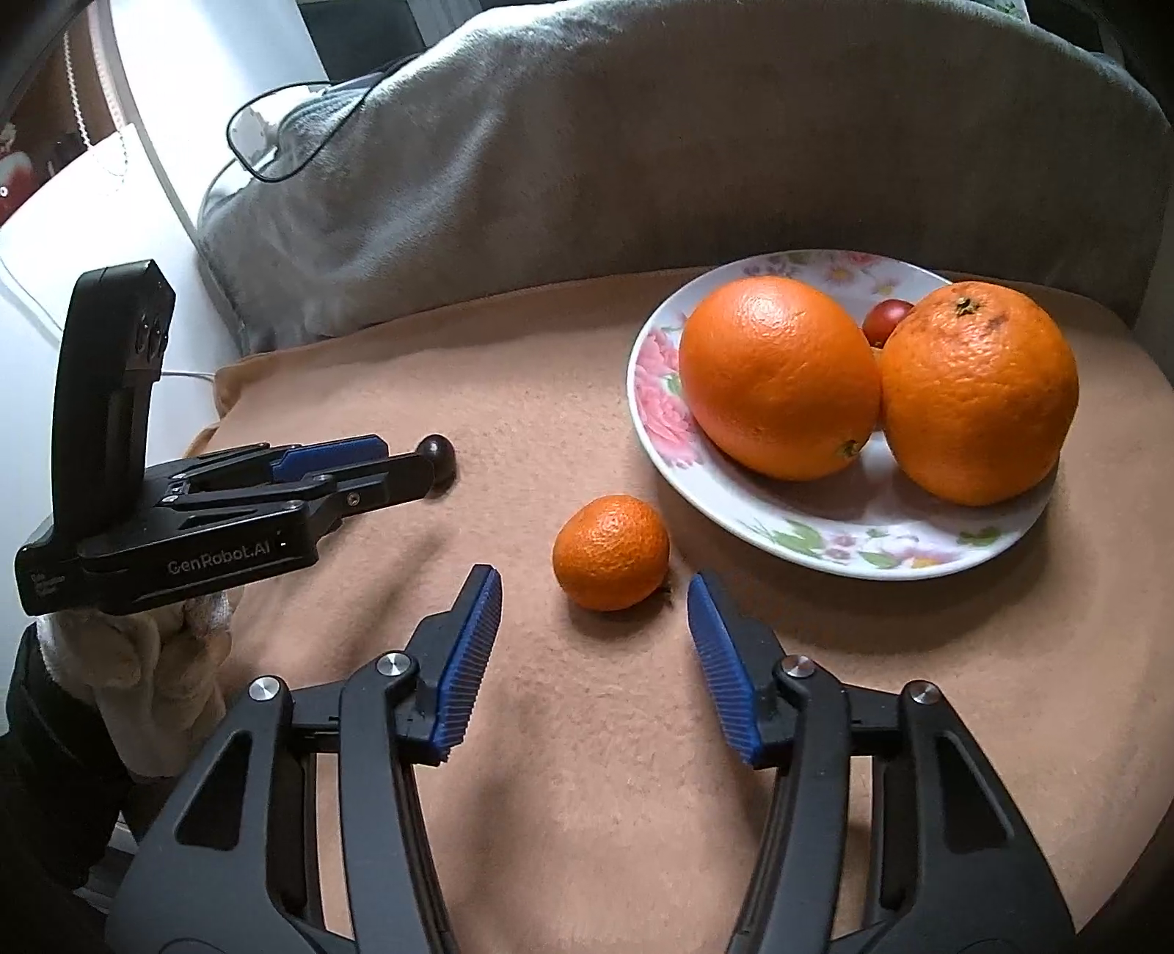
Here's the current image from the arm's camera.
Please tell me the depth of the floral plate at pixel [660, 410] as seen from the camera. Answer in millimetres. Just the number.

162

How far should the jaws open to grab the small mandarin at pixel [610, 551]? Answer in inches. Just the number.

1.4

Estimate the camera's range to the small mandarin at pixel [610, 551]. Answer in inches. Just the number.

5.0

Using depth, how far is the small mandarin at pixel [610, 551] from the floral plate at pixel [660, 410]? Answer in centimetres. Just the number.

5.9

